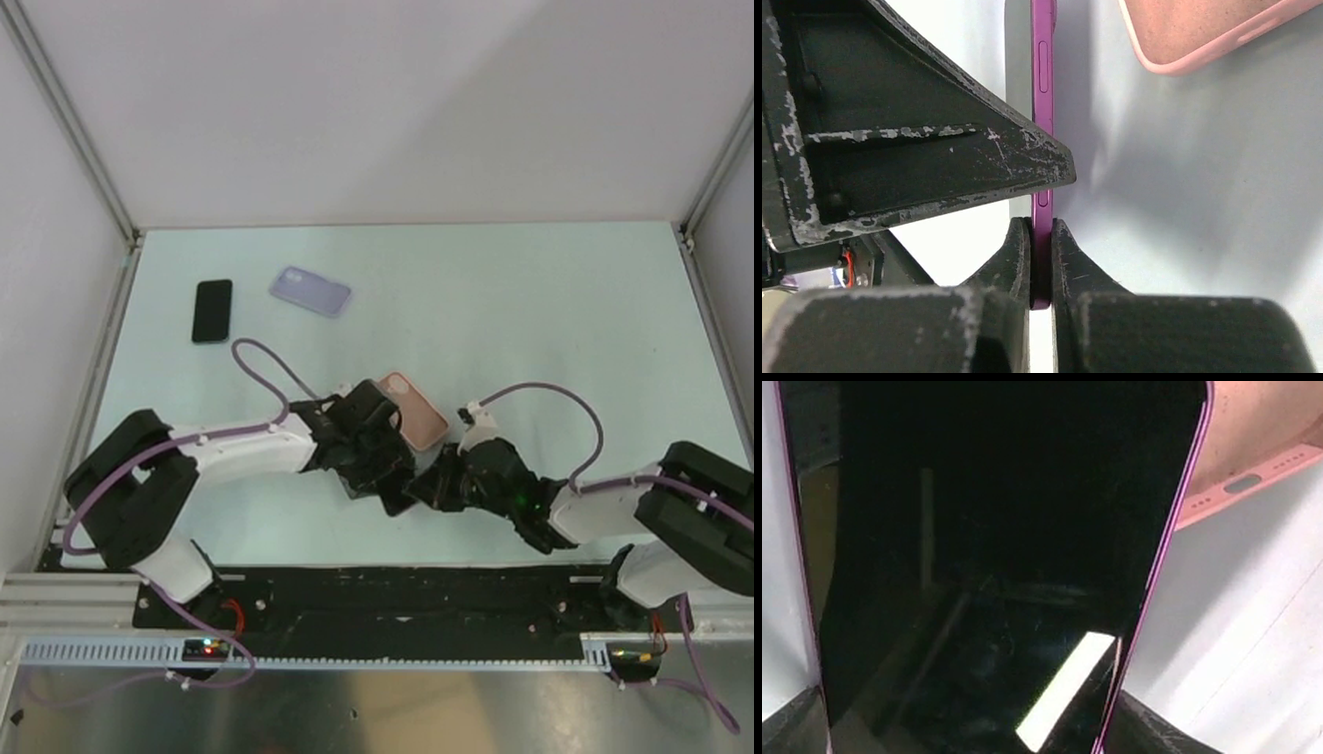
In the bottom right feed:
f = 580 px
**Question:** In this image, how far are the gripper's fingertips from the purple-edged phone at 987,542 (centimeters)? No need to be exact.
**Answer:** I estimate 5 centimeters.

